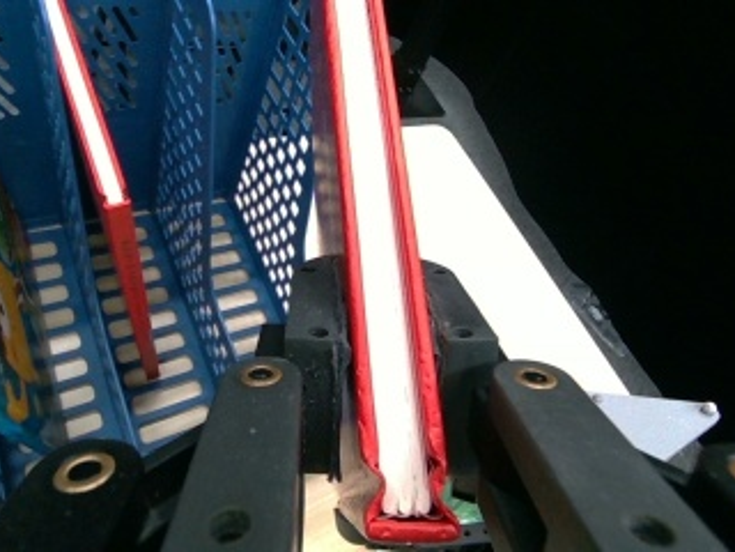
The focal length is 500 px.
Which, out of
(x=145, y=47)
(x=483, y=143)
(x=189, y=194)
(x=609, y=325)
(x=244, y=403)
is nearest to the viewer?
(x=244, y=403)

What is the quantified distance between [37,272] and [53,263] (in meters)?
0.015

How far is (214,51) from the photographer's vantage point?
0.272m

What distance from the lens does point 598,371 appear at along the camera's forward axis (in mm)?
621

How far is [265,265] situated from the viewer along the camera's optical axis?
1.597ft

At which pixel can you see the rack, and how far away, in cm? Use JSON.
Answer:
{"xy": [175, 173], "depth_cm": 39.3}

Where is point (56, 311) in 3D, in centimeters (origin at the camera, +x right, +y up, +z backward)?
(-26.8, -3.1, -40.7)

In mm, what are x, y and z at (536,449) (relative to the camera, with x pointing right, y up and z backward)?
(20, -21, -62)

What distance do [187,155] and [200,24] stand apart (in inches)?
4.07

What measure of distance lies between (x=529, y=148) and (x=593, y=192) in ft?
0.866

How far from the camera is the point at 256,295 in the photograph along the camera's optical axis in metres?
0.492

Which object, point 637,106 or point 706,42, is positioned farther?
point 637,106

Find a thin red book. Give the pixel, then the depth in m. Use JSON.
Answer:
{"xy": [111, 219], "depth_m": 0.212}

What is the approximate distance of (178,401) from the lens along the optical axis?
41.1 cm

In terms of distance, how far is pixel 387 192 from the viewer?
3.76 inches

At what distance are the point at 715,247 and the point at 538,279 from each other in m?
0.759

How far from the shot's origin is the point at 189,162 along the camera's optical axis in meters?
0.357

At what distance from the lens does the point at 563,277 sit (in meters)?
1.524
